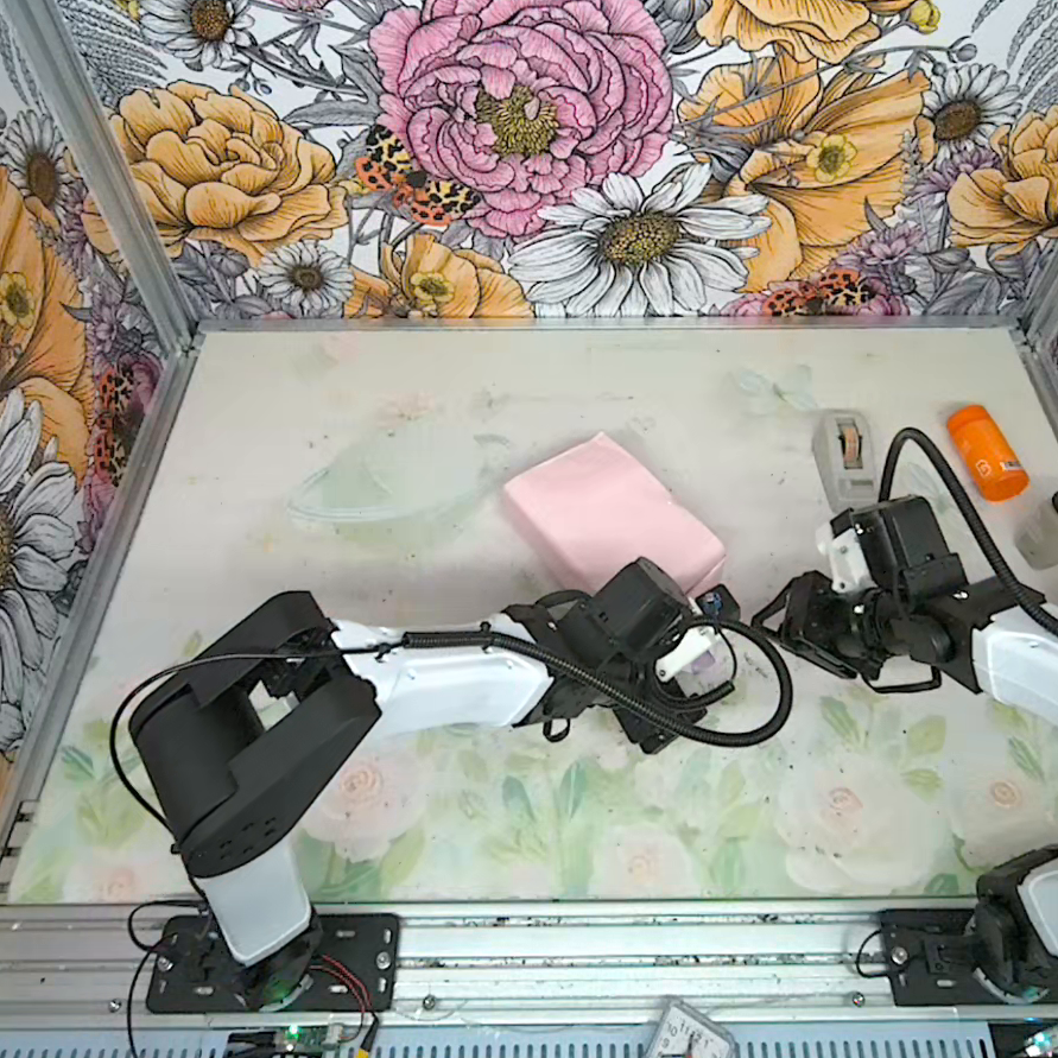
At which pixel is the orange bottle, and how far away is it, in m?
(998, 473), 1.032 m
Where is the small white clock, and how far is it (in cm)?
(684, 1051), 69.7 cm
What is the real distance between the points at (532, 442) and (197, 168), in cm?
52.7
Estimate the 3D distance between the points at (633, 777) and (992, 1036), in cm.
34.5
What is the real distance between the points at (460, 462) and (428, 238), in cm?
30.4
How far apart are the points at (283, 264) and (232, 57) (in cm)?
29.5
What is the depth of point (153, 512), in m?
1.057
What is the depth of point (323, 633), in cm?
51.1
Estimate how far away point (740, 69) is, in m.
1.014
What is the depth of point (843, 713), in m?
0.895
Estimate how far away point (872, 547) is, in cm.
73.7
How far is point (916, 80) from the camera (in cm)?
102.0
